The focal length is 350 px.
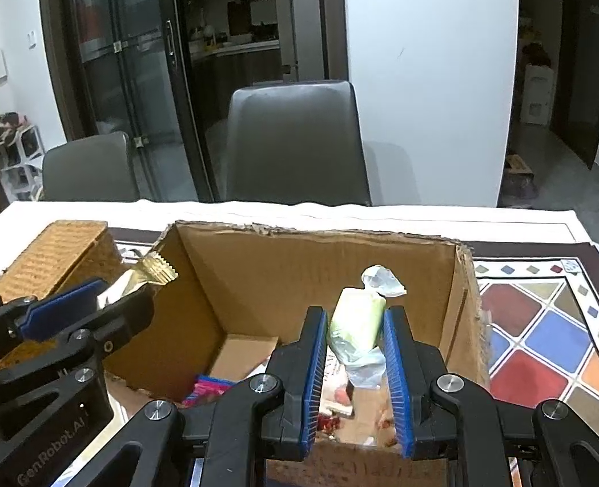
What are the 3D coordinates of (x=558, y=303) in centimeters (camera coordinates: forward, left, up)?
(33.0, -30.0, -7.7)

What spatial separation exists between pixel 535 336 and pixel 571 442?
0.325m

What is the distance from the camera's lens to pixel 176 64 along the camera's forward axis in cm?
132.7

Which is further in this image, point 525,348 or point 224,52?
point 224,52

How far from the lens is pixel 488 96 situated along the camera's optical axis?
1.032 meters

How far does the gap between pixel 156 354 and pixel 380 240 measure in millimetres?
199

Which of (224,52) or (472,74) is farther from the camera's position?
(224,52)

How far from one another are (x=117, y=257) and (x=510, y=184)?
1.688 meters

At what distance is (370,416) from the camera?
27.1 centimetres

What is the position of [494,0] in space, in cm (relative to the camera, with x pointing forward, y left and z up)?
(81.9, -60.8, 79.8)

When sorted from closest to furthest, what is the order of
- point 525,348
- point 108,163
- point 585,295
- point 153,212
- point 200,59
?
point 525,348 → point 585,295 → point 153,212 → point 108,163 → point 200,59

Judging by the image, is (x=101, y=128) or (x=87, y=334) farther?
(x=101, y=128)

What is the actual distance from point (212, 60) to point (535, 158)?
3.051m

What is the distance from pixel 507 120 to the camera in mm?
1063

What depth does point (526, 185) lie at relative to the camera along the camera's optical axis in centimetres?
143.5

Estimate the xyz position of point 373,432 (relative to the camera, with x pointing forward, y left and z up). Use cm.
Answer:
(25.6, -5.5, -15.7)

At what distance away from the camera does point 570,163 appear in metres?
2.044

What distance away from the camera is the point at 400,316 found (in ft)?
0.368

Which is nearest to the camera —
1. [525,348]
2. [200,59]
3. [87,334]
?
[87,334]

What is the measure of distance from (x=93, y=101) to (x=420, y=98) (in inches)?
65.18

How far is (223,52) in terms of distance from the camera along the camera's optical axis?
301.8cm

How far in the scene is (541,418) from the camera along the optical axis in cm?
5.9

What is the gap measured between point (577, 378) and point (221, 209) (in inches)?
22.58
